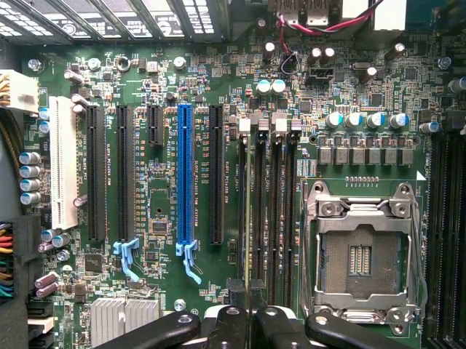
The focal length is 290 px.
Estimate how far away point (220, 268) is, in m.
0.199
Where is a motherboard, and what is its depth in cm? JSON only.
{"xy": [201, 167], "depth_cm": 19.6}
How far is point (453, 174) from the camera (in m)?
0.187
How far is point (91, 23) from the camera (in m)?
0.183
